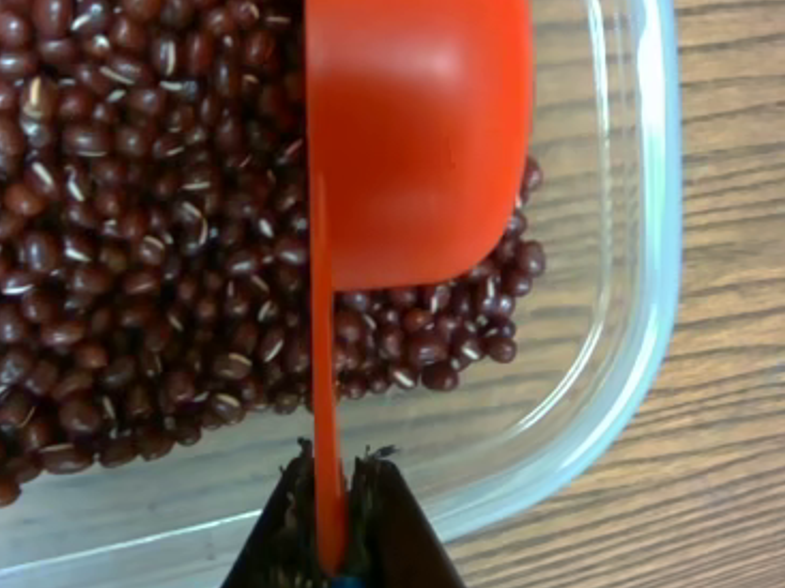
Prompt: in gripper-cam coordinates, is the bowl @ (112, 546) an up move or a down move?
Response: down

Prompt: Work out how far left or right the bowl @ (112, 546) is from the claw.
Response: left 63 mm

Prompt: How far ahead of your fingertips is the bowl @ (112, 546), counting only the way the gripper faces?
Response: 55 mm

